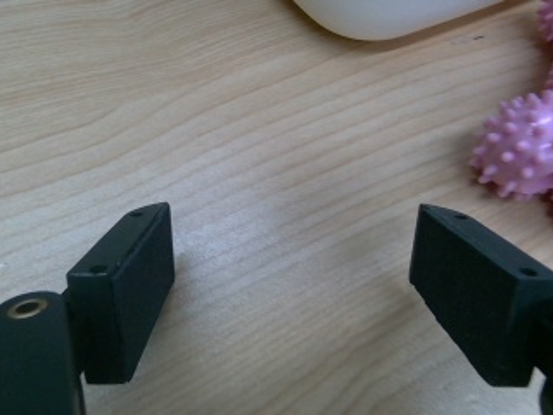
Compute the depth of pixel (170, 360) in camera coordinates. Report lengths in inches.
Its depth is about 3.9 inches.

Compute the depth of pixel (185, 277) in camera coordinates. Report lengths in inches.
Its depth is about 4.3 inches.

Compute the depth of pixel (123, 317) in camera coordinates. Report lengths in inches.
Its depth is about 2.5 inches.

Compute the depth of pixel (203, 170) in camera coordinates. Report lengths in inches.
Its depth is about 4.9 inches.

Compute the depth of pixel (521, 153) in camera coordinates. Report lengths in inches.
Its depth is about 4.5 inches.

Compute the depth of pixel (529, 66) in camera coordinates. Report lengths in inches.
Its depth is about 6.4 inches.

